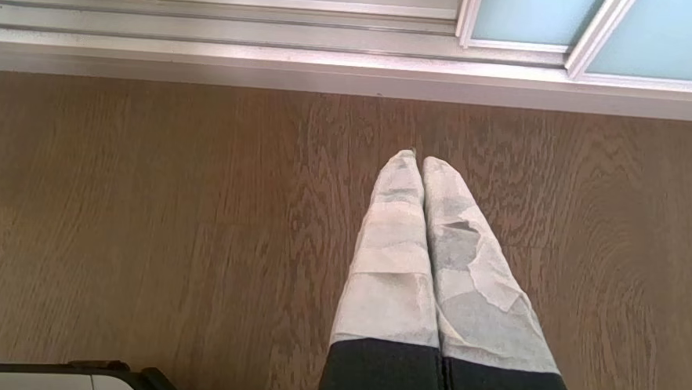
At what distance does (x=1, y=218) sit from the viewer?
2.426 ft

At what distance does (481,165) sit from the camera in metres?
0.74

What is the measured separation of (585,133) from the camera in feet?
2.45

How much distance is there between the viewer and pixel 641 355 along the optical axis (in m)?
0.66

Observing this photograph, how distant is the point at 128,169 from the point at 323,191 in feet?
0.95

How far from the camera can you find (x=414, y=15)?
734 mm

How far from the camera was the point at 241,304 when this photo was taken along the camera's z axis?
0.69m

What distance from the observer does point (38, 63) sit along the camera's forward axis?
0.79 metres

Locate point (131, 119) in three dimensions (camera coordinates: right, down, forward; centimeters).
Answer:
(-32.4, -11.4, 78.0)

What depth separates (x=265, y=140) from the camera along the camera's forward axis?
2.501 ft

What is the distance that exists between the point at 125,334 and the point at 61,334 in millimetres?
86

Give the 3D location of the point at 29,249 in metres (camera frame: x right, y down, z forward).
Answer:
(-0.442, 0.076, 0.725)

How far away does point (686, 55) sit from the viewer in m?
0.63

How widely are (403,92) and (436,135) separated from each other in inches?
3.21

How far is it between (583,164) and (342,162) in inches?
14.13

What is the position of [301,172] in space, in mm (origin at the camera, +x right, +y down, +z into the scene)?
(-65, -34, 746)

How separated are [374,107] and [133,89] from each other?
0.37 metres

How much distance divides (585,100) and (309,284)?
48.3 cm

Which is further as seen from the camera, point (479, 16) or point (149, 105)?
point (149, 105)
